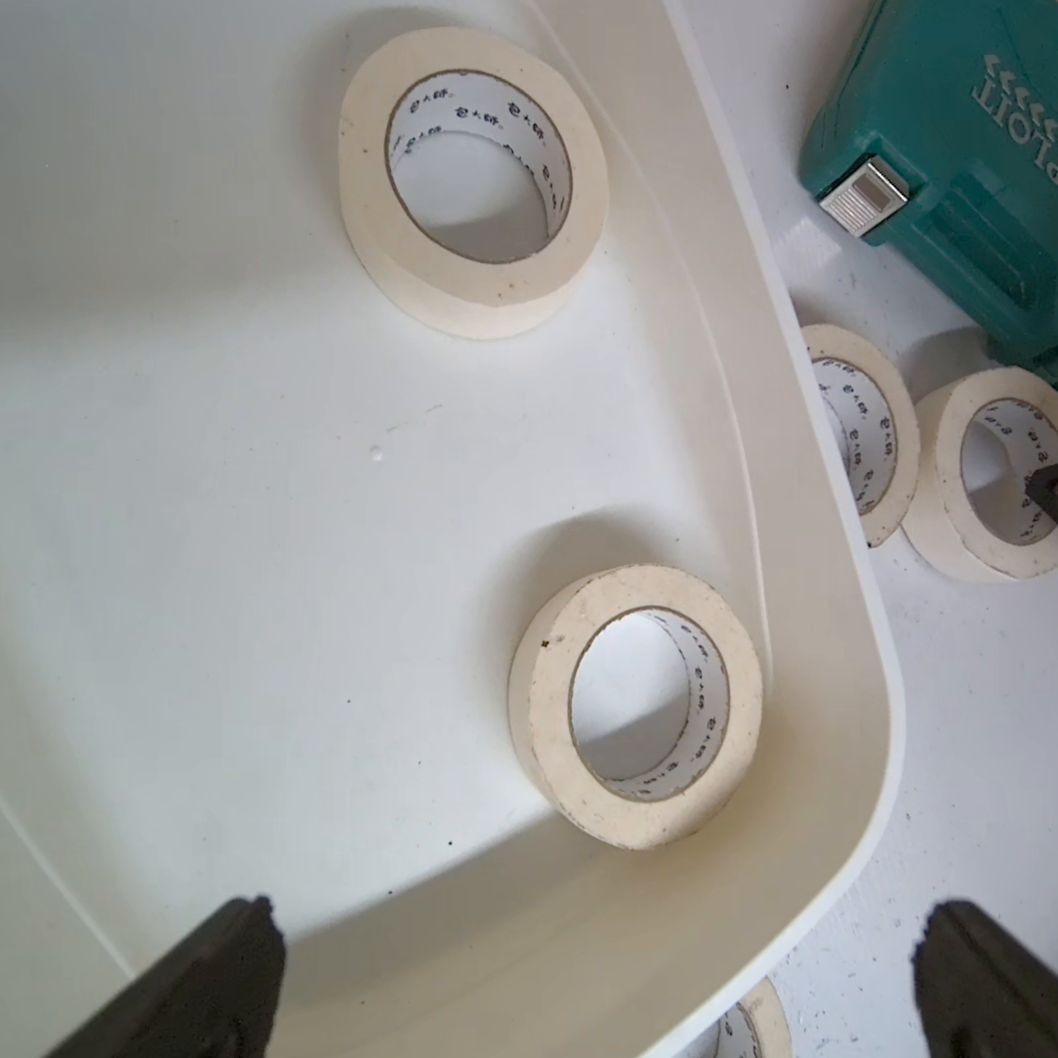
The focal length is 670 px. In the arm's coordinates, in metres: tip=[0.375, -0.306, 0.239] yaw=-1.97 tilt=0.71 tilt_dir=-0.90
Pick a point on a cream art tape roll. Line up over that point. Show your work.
Cream art tape roll: at (448, 79)
Going straight down, the gripper lands at: (416, 747)
Gap right in the picture ≈ -0.001 m
Gap up in the picture ≈ 0.268 m
Picture right, in the arm's axes = (cos(yaw), sin(yaw)) = (cos(-1.97), sin(-1.97)) = (-0.389, -0.921)
Picture up, in the arm's axes = (-sin(yaw), cos(yaw)) = (0.921, -0.389)
Move = gap right · picture right + gap up · picture up = -0.001 · (-0.389, -0.921) + 0.268 · (0.921, -0.389) = (0.247, -0.103) m
New position = tip + move = (0.375, -0.306) + (0.247, -0.103) = (0.622, -0.409) m
Distance to move = √(0.247² + (-0.103)²) = 0.268 m
Lined up to begin with (within 0.02 m)? 0.268 ≥ 0.02, so no
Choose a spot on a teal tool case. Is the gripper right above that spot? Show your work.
Teal tool case: at (986, 153)
Going straight down, the gripper lands at: (416, 747)
Gap right in the picture ≈ 0.294 m
Gap up in the picture ≈ 0.300 m
Picture right, in the arm's axes = (cos(yaw), sin(yaw)) = (cos(-1.97), sin(-1.97)) = (-0.389, -0.921)
Picture up, in the arm's axes = (-sin(yaw), cos(yaw)) = (0.921, -0.389)
Move = gap right · picture right + gap up · picture up = 0.294 · (-0.389, -0.921) + 0.300 · (0.921, -0.389) = (0.162, -0.387) m
New position = tip + move = (0.375, -0.306) + (0.162, -0.387) = (0.537, -0.693) m
Distance to move = √(0.162² + (-0.387)²) = 0.420 m
Lined up (within 0.02 m)? 0.420 ≥ 0.02, so no
